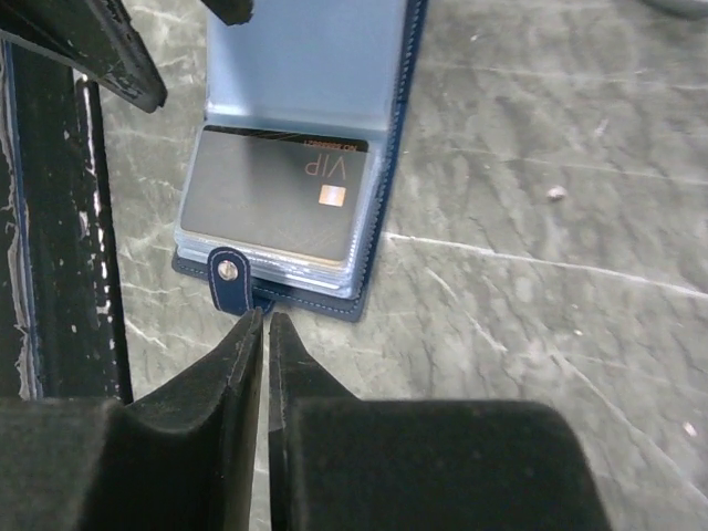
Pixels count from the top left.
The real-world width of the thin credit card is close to 5.4 cm.
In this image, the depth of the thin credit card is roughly 22.1 cm.
